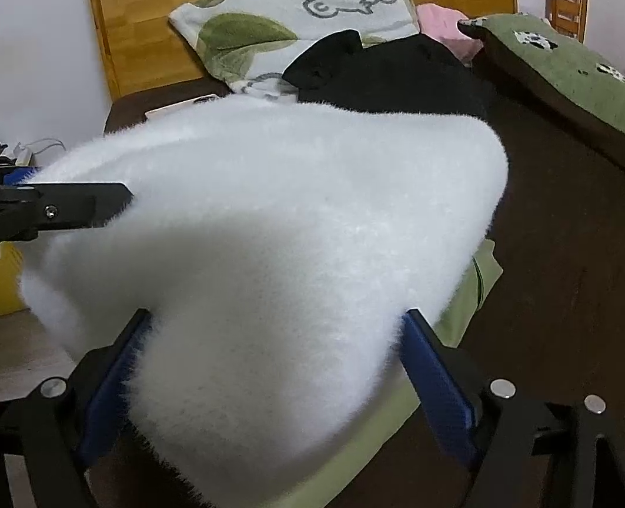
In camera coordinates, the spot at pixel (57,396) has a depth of 6.2 centimeters.
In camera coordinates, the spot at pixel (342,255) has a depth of 10.5 centimeters.
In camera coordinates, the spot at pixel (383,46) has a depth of 68.9 centimeters.
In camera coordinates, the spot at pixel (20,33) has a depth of 59.6 centimeters.
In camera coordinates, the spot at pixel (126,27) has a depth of 64.1 centimeters.
